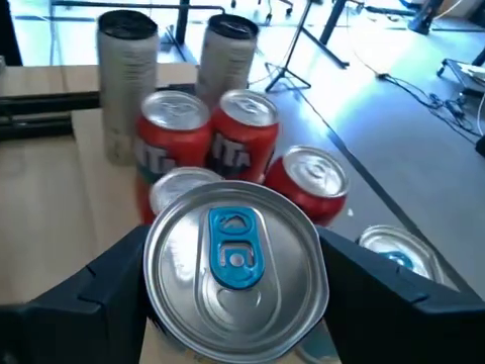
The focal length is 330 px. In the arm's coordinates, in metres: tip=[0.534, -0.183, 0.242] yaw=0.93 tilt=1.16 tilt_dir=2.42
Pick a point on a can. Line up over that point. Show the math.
Can: pixel (235, 273)
Spot straight below the gripper: (238, 238)
Gap right in the image ~ -0.006 m
Gap up in the image ~ -0.021 m
Image right, in the arm's axes = (cos(yaw), sin(yaw)) = (cos(0.93), sin(0.93)) = (0.598, 0.802)
Image up, in the arm's axes = (-sin(yaw), cos(yaw)) = (-0.802, 0.598)
Move = gap right * image right + gap up * image up = -0.006 * (0.598, 0.802) + (-0.021) * (-0.802, 0.598) = (0.013, -0.017) m
New position = tip + move = (0.534, -0.183) + (0.013, -0.017) = (0.547, -0.200) m
Length of the move = sqrt(0.013**2 + (-0.017)**2) = 0.021 m
Lined up to begin with (within 0.02 m)? 0.021 >= 0.02, so no
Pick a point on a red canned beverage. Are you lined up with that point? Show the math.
Red canned beverage: pixel (245, 115)
Spot straight below the gripper: (238, 238)
Gap right in the image ~ 0.033 m
Gap up in the image ~ 0.181 m
Image right, in the arm's axes = (cos(yaw), sin(yaw)) = (cos(0.93), sin(0.93)) = (0.598, 0.802)
Image up, in the arm's axes = (-sin(yaw), cos(yaw)) = (-0.802, 0.598)
Move = gap right * image right + gap up * image up = 0.033 * (0.598, 0.802) + 0.181 * (-0.802, 0.598) = (-0.125, 0.135) m
New position = tip + move = (0.534, -0.183) + (-0.125, 0.135) = (0.409, -0.048) m
Length of the move = sqrt((-0.125)**2 + 0.135**2) = 0.184 m
Lined up (within 0.02 m)? 0.184 >= 0.02, so no
